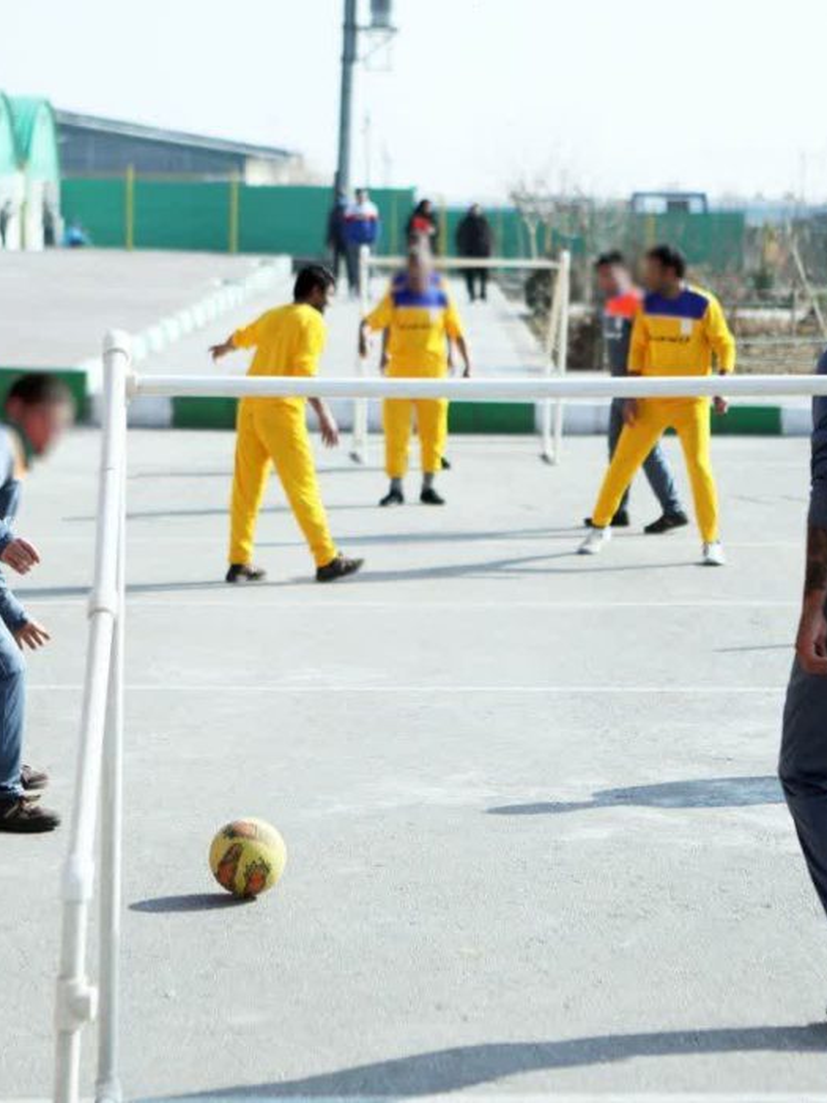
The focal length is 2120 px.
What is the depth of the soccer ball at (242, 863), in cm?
566.8
